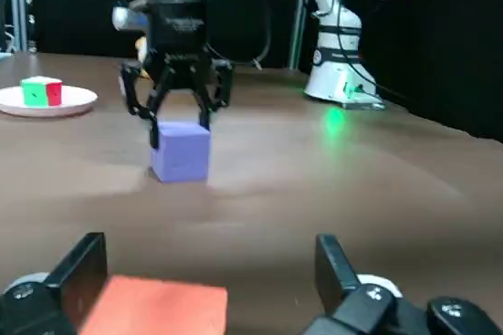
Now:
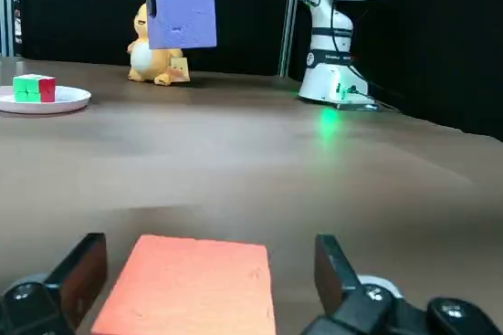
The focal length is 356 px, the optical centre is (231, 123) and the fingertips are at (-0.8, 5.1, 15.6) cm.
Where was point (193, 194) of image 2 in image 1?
[195, 199]
